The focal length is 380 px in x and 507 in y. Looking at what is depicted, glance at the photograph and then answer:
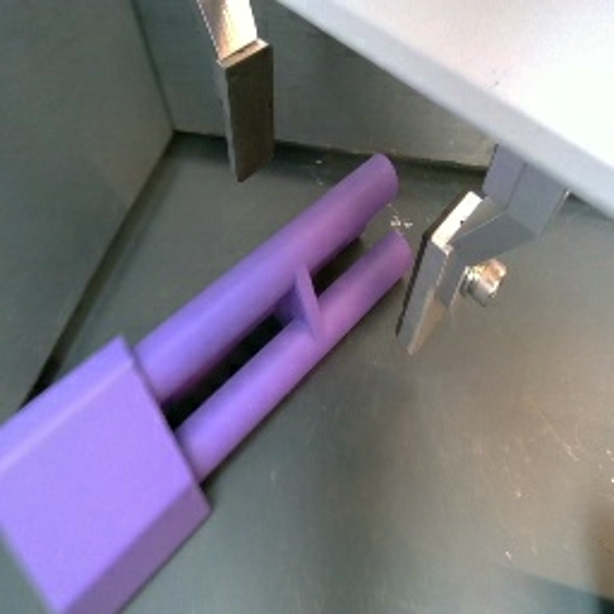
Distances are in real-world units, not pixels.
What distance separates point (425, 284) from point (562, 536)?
75 millimetres

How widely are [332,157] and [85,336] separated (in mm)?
141

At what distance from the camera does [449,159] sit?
18.8 centimetres

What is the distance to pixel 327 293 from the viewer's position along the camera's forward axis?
0.15 metres

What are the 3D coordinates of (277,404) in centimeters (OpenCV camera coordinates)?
(-0.8, 2.6, 13.8)

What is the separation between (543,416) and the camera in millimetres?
138

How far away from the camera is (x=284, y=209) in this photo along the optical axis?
0.20m

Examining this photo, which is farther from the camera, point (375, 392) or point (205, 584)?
point (375, 392)

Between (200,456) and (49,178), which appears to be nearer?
(200,456)

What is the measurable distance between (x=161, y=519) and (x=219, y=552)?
2.5cm

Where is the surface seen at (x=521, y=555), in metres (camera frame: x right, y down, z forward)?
(0.071, 0.059, 0.118)

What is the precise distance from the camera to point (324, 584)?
0.12 meters

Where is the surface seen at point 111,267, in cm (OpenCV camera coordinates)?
(-9.3, -1.6, 18.5)

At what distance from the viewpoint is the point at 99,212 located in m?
0.18

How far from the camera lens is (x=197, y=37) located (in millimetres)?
211

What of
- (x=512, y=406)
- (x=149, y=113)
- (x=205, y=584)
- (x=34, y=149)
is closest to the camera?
(x=205, y=584)

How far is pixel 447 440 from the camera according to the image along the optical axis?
0.14 meters

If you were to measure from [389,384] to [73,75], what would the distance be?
187 millimetres

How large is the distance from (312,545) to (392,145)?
147mm

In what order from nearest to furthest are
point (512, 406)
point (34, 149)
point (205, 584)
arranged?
point (205, 584) < point (512, 406) < point (34, 149)

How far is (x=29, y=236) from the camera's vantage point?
15.8cm

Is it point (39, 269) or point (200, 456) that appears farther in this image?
point (39, 269)

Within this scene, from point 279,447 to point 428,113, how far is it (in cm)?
14.2
